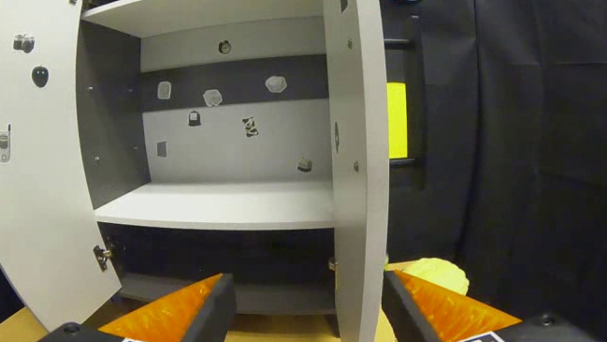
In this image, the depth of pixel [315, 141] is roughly 726 millimeters.
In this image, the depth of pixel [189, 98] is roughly 687 millimeters.
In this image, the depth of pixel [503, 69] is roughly 712 millimeters.
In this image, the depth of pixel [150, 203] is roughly 564 millimeters.
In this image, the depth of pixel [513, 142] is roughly 752 millimeters.
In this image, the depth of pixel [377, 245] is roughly 198 millimeters.
